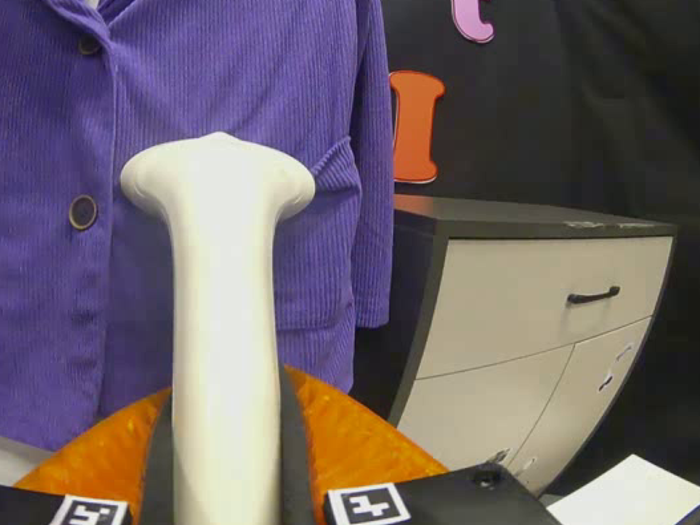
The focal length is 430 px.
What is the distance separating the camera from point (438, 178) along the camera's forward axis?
1118 millimetres

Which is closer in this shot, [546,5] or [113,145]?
[113,145]

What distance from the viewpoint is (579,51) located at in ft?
3.943

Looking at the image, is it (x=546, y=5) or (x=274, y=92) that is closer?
(x=274, y=92)

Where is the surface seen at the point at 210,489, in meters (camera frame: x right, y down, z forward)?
(-0.028, 0.063, 0.086)

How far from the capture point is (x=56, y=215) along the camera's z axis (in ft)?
0.729

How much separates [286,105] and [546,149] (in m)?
1.186

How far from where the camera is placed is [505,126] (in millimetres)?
1156

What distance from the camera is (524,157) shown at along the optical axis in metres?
1.198

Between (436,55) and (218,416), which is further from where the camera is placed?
(436,55)

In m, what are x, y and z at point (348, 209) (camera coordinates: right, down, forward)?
(0.000, -0.040, 0.290)

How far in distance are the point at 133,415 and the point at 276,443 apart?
0.140ft

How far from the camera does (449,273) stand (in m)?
0.374

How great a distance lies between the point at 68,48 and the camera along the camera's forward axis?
202mm

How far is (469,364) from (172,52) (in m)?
0.421

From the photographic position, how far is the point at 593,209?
1.282 m

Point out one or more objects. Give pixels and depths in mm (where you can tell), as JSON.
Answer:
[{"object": "white sheet", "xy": [631, 505]}, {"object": "grey-topped cabinet", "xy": [526, 311], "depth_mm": 447}, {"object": "purple corduroy jacket", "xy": [114, 113], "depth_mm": 217}, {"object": "garment steamer", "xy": [221, 311], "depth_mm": 126}]

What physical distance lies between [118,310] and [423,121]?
1.000 metres
